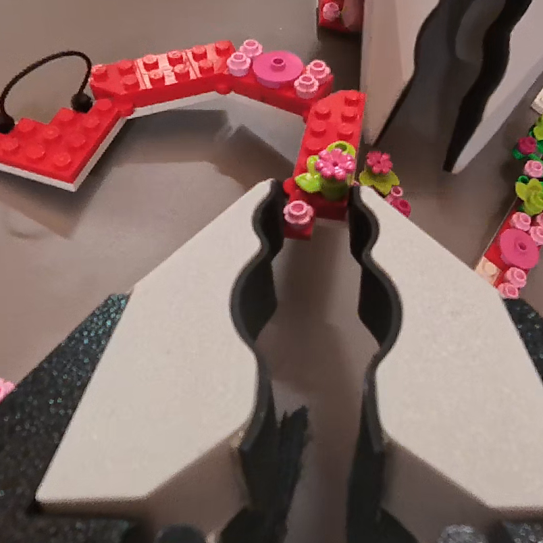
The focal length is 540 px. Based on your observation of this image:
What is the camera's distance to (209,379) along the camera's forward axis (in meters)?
0.08

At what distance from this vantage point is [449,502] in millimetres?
66

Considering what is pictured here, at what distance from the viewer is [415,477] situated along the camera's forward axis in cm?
6.8

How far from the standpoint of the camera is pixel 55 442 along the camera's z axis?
0.07 m

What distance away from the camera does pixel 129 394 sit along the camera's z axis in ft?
0.26

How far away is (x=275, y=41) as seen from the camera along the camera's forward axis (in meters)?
0.22

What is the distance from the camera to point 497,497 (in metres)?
0.06

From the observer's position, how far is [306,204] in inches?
5.53
